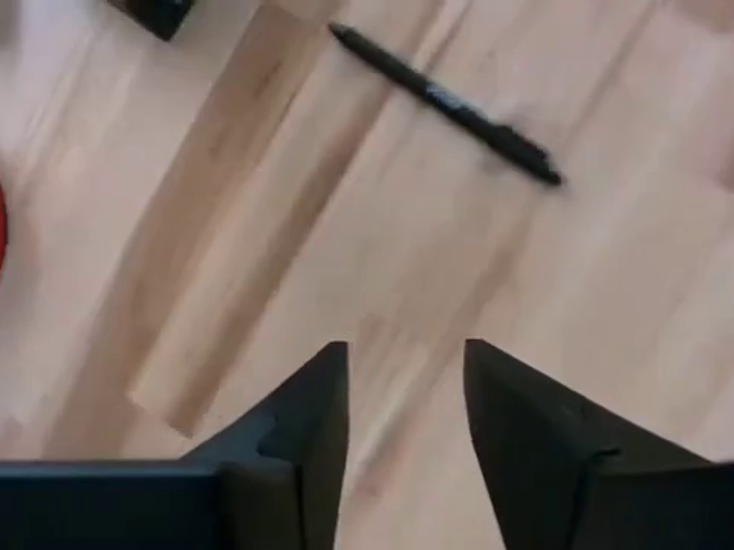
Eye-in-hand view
How much distance separates the camera from the pen seen at x=445, y=104?
0.251 metres

At what distance from the camera does the spot at pixel x=142, y=416 appear?
0.275 metres

Camera-to-spot at pixel x=326, y=133 range?
0.260 metres

What is the distance between the camera and the spot at pixel x=693, y=364?
0.243 metres

how far away is the pen seen at x=445, y=104 from the spot at pixel x=326, y=133
0.063 metres

The spot at pixel x=479, y=419 or the spot at pixel x=263, y=356: which one is farther away from the camera?
The spot at pixel x=263, y=356

Compute the depth of the spot at pixel x=442, y=289 in camera coordinates.
0.256 metres

What distance separates the spot at pixel x=142, y=416 from the spot at pixel x=263, y=356?
0.078 metres

